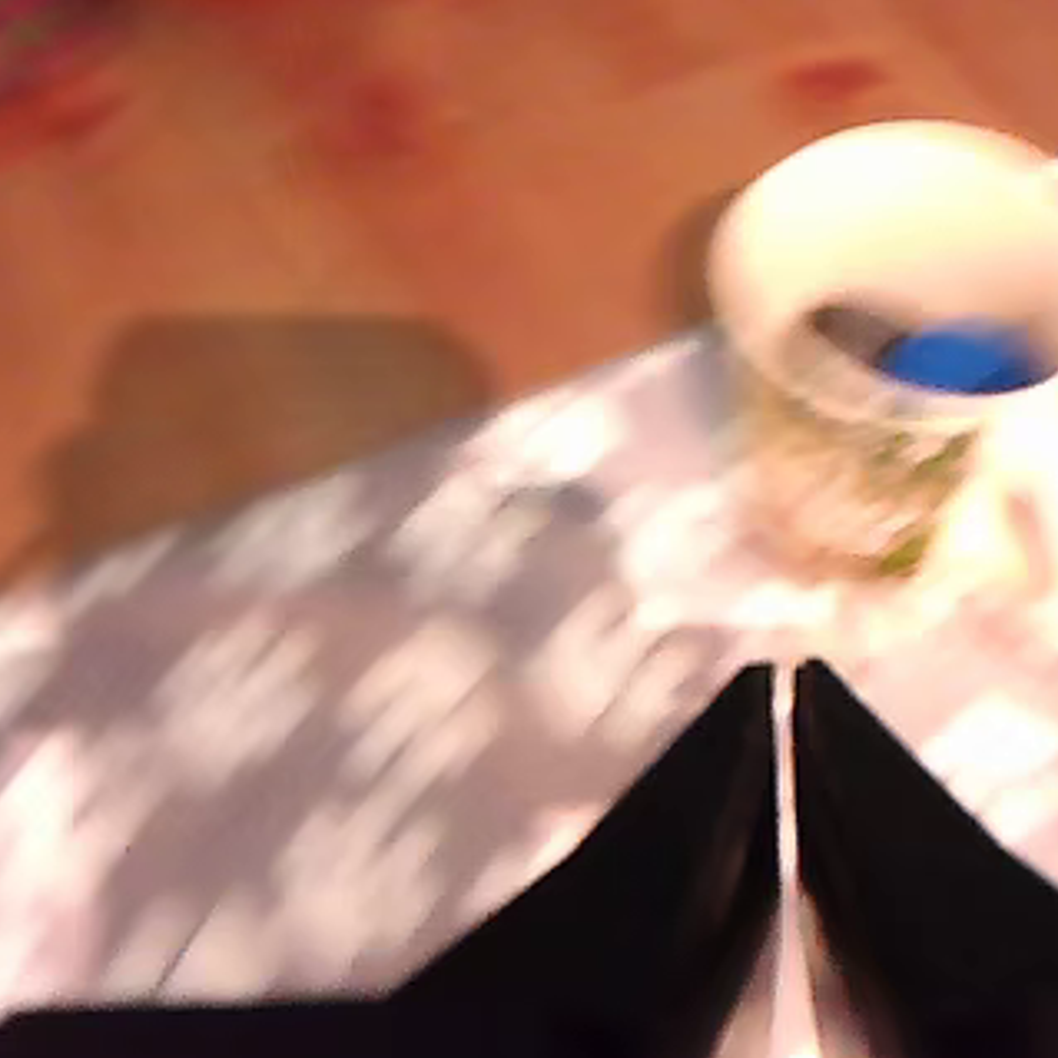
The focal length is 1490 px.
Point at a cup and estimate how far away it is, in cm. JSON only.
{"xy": [926, 223], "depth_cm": 35.6}
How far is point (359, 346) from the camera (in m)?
0.40
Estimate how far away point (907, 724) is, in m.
0.33
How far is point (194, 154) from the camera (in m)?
0.43
